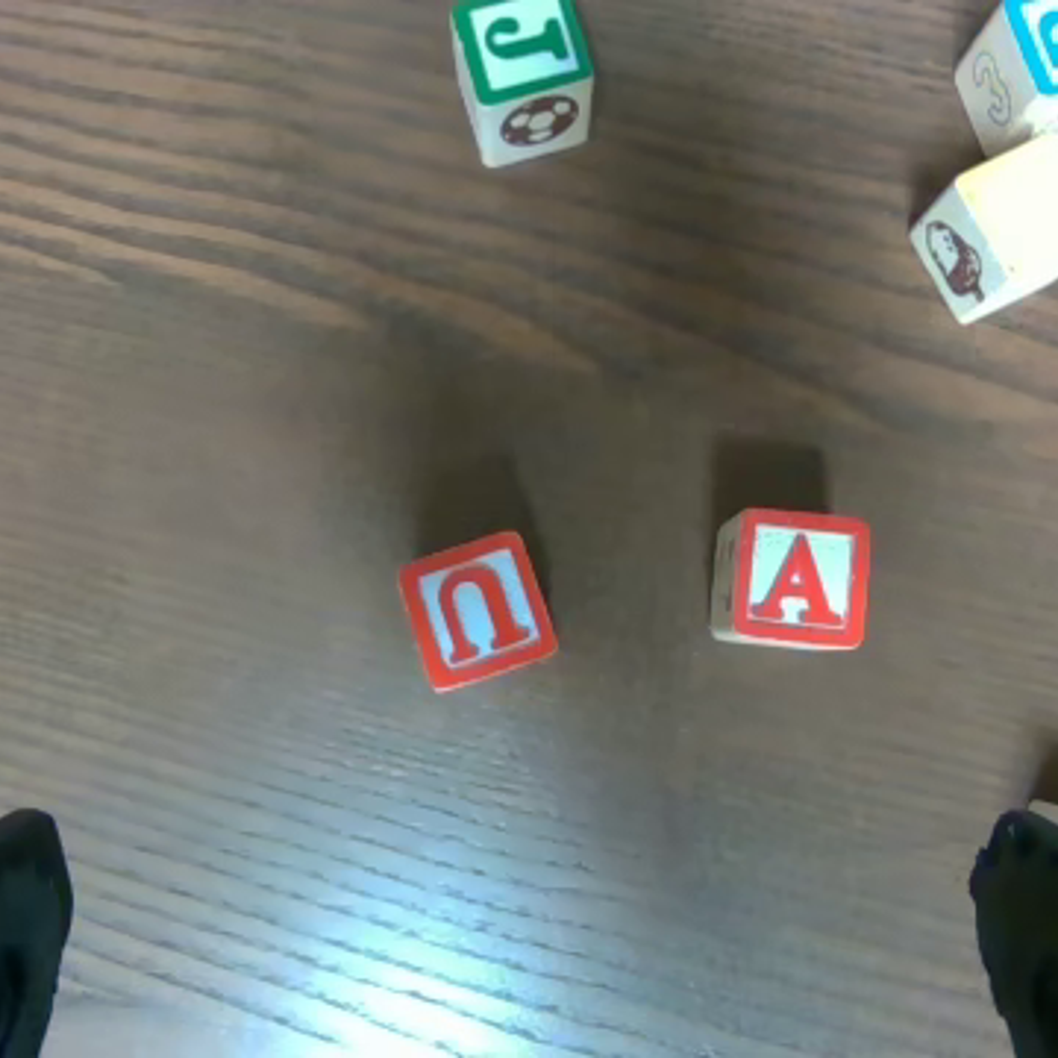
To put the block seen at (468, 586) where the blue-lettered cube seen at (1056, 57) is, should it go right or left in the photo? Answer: Right.
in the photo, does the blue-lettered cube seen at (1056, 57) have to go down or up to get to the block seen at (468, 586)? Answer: Down.
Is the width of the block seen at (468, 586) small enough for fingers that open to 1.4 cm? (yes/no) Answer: No.
